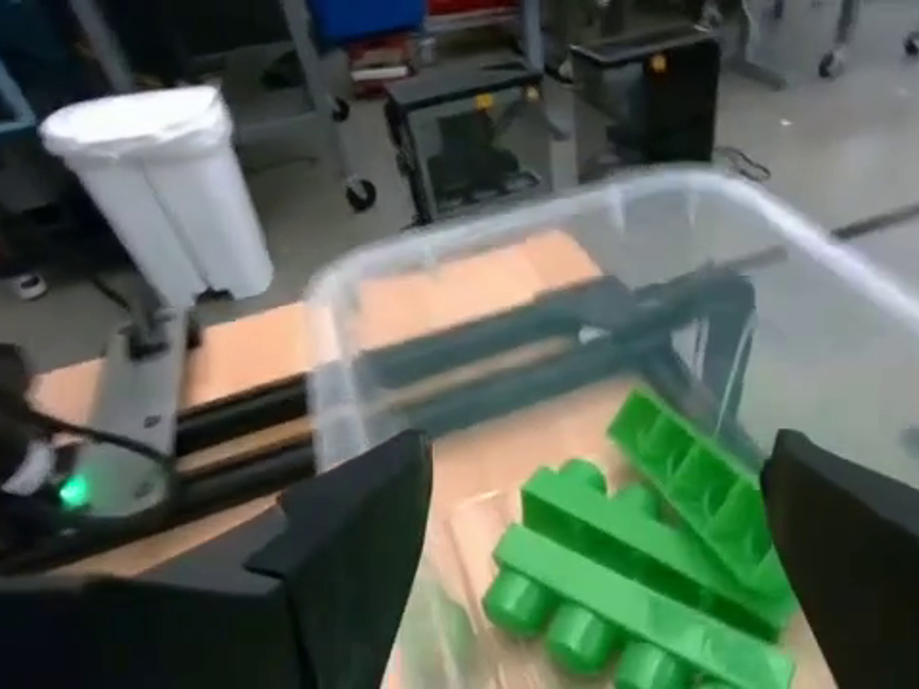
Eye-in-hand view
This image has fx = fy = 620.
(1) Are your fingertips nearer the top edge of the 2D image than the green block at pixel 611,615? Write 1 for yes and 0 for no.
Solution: 1.
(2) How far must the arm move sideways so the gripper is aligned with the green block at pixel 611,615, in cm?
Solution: 1.7 cm right.
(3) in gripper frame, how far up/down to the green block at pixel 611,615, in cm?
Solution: 13.3 cm down.
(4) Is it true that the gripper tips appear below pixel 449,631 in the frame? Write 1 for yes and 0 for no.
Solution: 0.
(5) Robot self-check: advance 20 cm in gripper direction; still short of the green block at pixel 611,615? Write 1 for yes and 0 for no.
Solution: 0
